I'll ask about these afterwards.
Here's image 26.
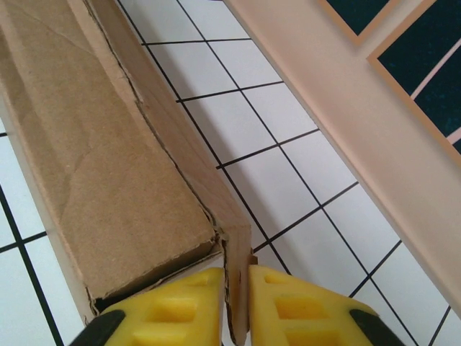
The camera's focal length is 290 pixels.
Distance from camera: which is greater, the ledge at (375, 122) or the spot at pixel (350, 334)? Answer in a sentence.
The ledge at (375, 122) sits farther back.
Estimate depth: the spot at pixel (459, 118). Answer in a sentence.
The spot at pixel (459, 118) sits about 0.342 m away.
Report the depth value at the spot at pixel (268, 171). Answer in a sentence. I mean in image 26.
I'd say 0.357 m.
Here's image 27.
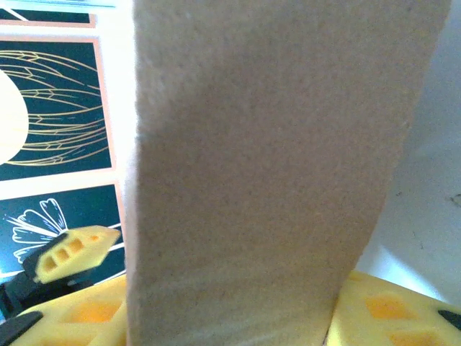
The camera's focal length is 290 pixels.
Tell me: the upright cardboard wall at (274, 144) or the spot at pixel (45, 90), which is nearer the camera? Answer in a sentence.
The upright cardboard wall at (274, 144) is nearer the lens.
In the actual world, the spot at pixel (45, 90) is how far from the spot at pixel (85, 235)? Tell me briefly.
Approximately 0.588 m.
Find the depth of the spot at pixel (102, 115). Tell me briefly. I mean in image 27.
Roughly 0.702 m from the viewpoint.
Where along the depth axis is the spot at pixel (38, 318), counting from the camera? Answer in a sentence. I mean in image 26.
It's roughly 0.198 m from the lens.
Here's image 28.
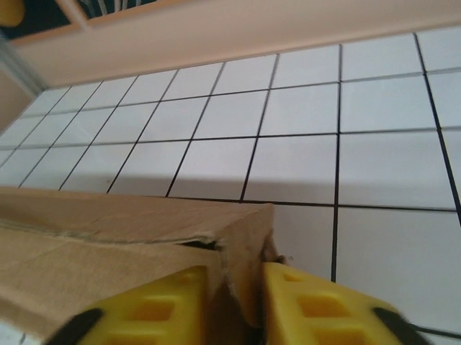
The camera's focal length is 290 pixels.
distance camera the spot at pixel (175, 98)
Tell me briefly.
Somewhere near 0.496 m.
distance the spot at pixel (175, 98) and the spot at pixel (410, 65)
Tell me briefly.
~0.356 m
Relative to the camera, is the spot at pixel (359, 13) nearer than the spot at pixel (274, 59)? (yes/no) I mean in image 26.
yes
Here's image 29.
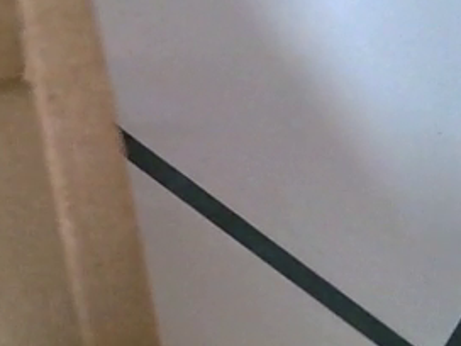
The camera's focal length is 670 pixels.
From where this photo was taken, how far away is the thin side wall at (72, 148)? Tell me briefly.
0.070 m or so.
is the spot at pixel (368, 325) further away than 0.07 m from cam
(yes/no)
yes
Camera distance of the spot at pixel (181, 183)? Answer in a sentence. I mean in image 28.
It's 0.363 m away.
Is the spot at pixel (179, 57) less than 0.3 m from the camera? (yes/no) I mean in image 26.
no
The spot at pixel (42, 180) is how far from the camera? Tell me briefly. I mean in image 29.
Around 0.114 m.
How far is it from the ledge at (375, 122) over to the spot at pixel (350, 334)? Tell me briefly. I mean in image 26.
Roughly 0.424 m in a straight line.
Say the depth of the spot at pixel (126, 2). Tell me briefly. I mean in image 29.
Close to 0.126 m.
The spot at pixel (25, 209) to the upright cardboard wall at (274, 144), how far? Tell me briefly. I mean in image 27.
approx 0.788 m
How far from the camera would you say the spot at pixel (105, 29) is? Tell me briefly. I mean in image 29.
Looks like 0.125 m.
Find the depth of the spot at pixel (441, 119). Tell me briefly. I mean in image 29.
0.134 m, roughly.
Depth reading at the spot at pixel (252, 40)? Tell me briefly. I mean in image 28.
Estimated at 0.514 m.
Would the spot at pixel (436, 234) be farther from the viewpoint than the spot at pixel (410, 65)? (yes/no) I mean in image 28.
no
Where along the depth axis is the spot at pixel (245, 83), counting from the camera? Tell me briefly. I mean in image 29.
Maybe 0.128 m.
